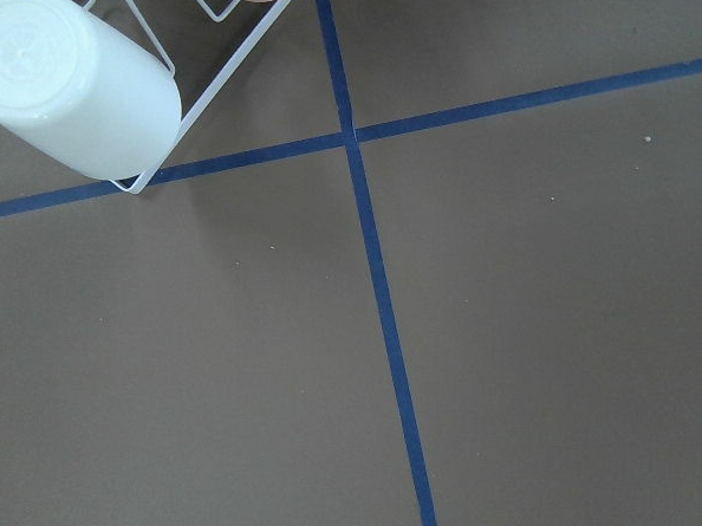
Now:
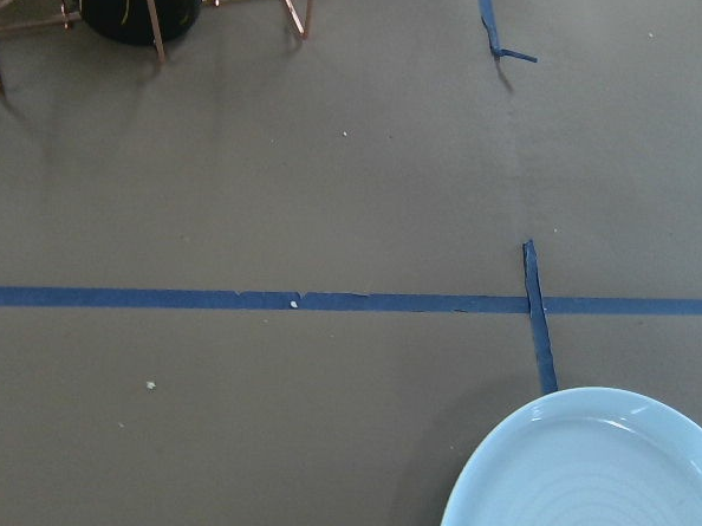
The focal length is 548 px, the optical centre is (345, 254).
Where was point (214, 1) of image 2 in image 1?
out of view
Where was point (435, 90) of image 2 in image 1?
out of view
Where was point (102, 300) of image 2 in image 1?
[593, 86]
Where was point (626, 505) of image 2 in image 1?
out of view
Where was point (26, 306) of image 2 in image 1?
[546, 100]
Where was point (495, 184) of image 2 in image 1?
out of view
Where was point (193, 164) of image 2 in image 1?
out of view
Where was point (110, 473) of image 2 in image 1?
[635, 195]
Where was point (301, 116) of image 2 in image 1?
out of view
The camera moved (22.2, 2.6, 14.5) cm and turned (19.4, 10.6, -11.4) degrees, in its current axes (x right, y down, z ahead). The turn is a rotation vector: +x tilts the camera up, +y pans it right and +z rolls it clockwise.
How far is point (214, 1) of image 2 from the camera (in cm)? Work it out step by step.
In image 1: out of view, so can't triangulate
Depth ≈ 34.4 cm
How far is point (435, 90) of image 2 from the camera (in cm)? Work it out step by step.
In image 1: out of view, so can't triangulate
Depth ≈ 35.7 cm
